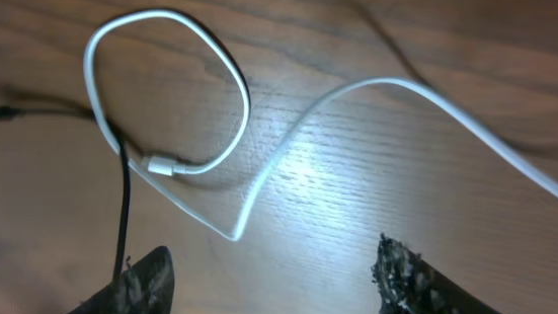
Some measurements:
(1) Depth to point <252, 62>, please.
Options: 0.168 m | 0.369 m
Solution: 0.168 m
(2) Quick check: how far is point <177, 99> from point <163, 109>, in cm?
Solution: 1.3 cm.
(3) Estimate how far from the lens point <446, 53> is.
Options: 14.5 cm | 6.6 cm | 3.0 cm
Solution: 14.5 cm
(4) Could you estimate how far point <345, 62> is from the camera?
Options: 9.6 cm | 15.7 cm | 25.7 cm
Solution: 15.7 cm
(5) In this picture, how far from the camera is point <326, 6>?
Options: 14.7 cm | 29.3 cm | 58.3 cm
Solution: 14.7 cm
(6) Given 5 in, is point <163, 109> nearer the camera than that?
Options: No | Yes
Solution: No
